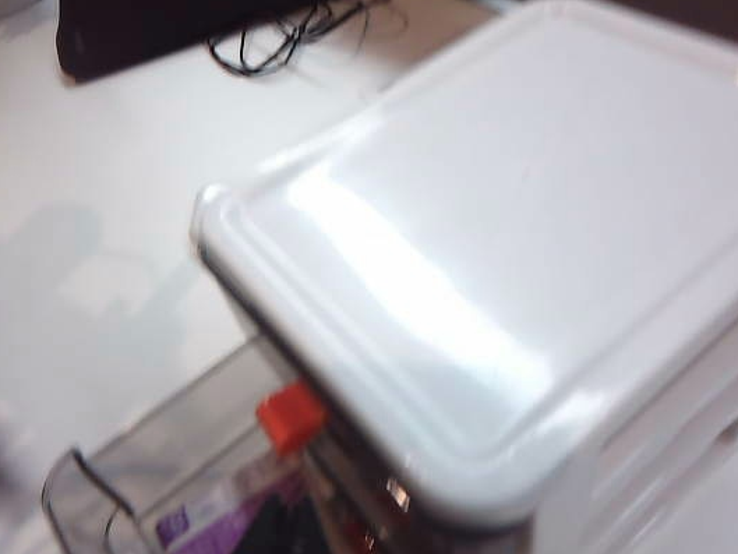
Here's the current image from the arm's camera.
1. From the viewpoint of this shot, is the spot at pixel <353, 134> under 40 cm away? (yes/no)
yes
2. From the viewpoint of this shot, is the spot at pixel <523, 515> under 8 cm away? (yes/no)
no
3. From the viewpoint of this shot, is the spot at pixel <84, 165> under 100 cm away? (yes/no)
yes
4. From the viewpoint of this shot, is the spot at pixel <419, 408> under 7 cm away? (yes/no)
no
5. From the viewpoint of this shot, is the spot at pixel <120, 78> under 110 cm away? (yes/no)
yes
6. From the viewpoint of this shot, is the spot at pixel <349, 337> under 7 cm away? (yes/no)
no
